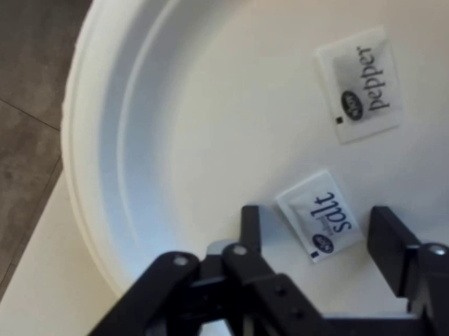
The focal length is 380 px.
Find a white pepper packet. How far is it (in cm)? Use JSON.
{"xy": [354, 60], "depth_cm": 14.1}
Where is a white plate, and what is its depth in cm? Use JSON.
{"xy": [199, 130], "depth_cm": 15.0}
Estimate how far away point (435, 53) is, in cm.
14.3
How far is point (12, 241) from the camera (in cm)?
111.2
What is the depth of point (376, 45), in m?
0.14
